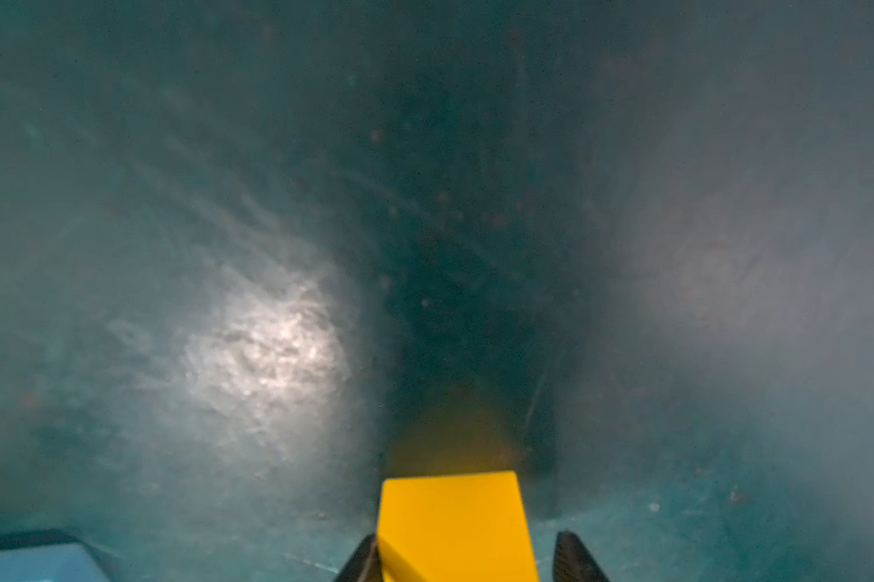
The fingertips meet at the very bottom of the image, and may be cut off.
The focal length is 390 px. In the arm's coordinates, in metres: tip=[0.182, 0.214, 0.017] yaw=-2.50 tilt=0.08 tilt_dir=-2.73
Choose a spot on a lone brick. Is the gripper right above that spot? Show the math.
Lone brick: at (456, 569)
Where the gripper would land: (461, 523)
Gap right in the picture ~ -0.002 m
Gap up in the picture ~ 0.017 m (measured parallel to the ground, though from here the point appears below the landing spot)
Picture right, in the arm's axes = (cos(yaw), sin(yaw)) = (cos(-2.50), sin(-2.50)) = (-0.801, -0.598)
Picture up, in the arm's axes = (-sin(yaw), cos(yaw)) = (0.598, -0.801)
Move = gap right * picture right + gap up * picture up = -0.002 * (-0.801, -0.598) + 0.017 * (0.598, -0.801) = (0.012, -0.012) m
Goal = tip + move = (0.182, 0.214) + (0.012, -0.012) = (0.194, 0.202) m
Length of the move = sqrt(0.012**2 + (-0.012)**2) = 0.017 m
Lined up (within 0.02 m)? 0.017 < 0.02, so yes
